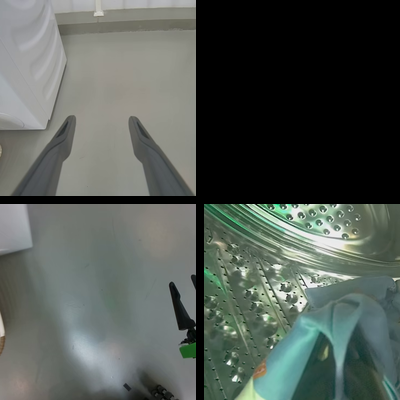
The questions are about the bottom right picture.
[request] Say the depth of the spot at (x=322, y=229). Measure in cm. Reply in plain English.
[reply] The z-distance from the camera to the spot at (x=322, y=229) is 33.0 centimetres.
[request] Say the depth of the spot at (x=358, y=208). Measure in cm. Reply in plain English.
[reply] The z-distance from the camera to the spot at (x=358, y=208) is 28.9 centimetres.
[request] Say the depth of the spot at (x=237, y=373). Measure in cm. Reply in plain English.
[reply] The z-distance from the camera to the spot at (x=237, y=373) is 26.3 centimetres.
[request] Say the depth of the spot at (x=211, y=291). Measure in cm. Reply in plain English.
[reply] The z-distance from the camera to the spot at (x=211, y=291) is 28.9 centimetres.
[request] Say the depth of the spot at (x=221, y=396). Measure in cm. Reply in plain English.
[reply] The z-distance from the camera to the spot at (x=221, y=396) is 24.8 centimetres.
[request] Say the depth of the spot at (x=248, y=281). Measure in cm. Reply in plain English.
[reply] The z-distance from the camera to the spot at (x=248, y=281) is 31.6 centimetres.
